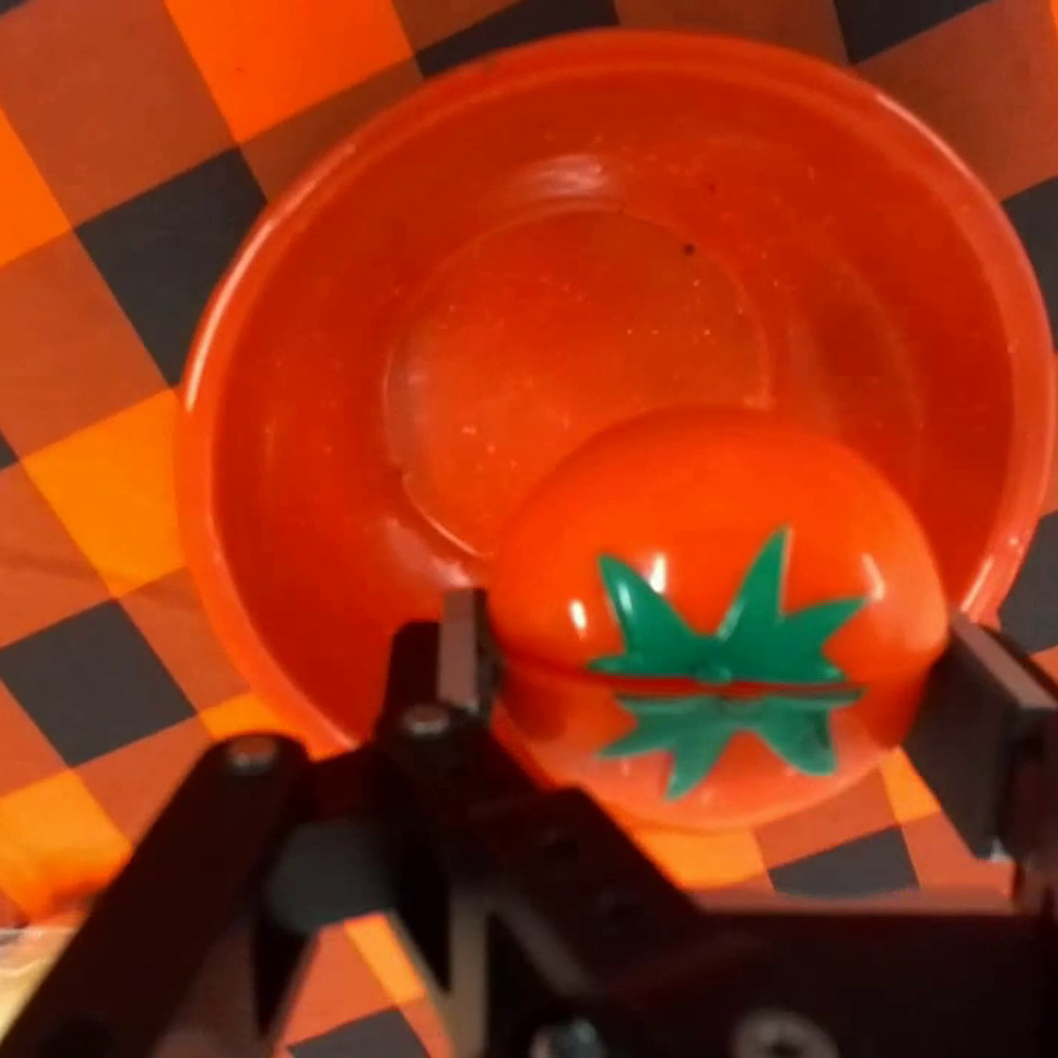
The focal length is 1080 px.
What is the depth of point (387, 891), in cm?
11.8
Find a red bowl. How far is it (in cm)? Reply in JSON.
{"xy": [644, 225], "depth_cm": 22.9}
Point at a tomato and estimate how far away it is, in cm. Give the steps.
Location: (716, 604)
Edge pixels: (505, 531), (914, 708)
Span in the image = sqrt((914 - 505)^2 + (708 - 531)^2) = 446 px
Physical span: about 6.0 cm
Depth = focal length * physical span / span in the image = 1080 * 6.0 / 446 = 14.5 cm
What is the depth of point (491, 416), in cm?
24.8
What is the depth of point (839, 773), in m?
0.146
